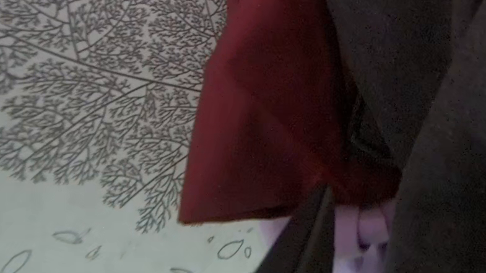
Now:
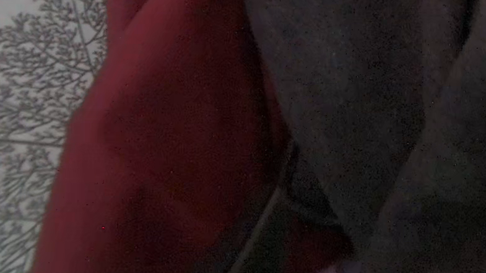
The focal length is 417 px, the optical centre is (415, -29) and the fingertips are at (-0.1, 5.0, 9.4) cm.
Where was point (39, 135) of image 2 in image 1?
[181, 81]
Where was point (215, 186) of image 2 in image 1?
[305, 119]
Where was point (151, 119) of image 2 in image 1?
[261, 65]
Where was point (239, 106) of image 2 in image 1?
[322, 61]
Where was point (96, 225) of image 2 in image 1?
[231, 133]
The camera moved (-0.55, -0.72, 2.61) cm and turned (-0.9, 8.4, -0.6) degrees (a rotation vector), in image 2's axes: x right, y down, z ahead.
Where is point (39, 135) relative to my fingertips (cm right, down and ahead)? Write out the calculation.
In image 1: (181, 81)
Lens distortion: small
With the camera's turn undone = (181, 81) rotated by (0.9, -8.4, 0.6) degrees = (93, 82)
Disparity in x = 93 - 39 = 54 px
Pixels from centre = 93 - 415 = -322 px
Depth = (focal length × move right - pixels from centre × move ahead) / disparity = (417 × (-0.55) - (-322) × 2.61) / 54 = (-229.35 - (-840.42)) / 54 = 611.07 / 54 = 11.3 cm
Right of the camera ≈ -10.2 cm
Down from the camera ≈ 4.2 cm
From the fingertips = (right, down, depth) - fingertips = (-10.2, 4.2, 11.3) - (-0.1, 5.0, 9.4) = (-10.1, -0.8, 1.9) cm
If I closed now, would that point be between the fingertips? no
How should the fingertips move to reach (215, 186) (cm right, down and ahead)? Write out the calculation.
In image 1: (305, 119)
Lens distortion: small
With the camera's turn undone = (305, 119) rotated by (0.9, -8.4, 0.6) degrees = (236, 118)
Disparity in y = 118 - 186 = -68 px
Pixels from centre = 118 - (-29) = 147 px
Depth = (focal length × move down - pixels from centre × move ahead) / disparity = (417 × (-0.72) - 147 × 2.61) / (-68) = (-300.24 - 383.67) / (-68) = -683.91 / (-68) = 10.1 cm
Right of the camera ≈ -4.8 cm
Down from the camera ≈ 4.9 cm
From the fingertips = (right, down, depth) - fingertips = (-4.8, 4.9, 10.1) - (-0.1, 5.0, 9.4) = (-4.7, -0.1, 0.7) cm
If I closed now, would that point be between the fingertips? maybe
